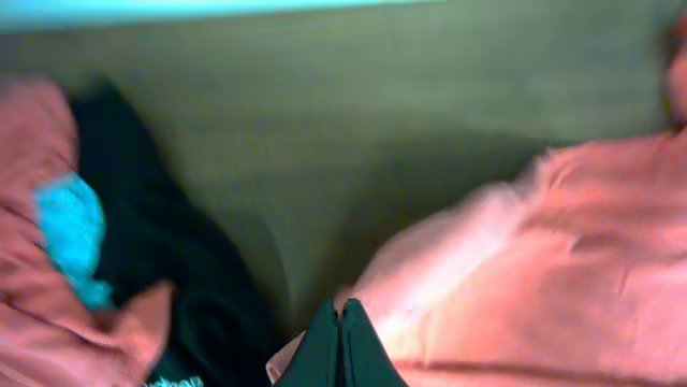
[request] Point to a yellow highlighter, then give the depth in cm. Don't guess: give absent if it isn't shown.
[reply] absent
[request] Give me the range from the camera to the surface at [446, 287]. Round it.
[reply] The surface at [446, 287] sits about 29 cm away.
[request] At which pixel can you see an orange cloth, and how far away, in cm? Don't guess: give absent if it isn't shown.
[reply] [537, 248], 31 cm
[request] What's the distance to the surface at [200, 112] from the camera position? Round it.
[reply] Its depth is about 30 cm.
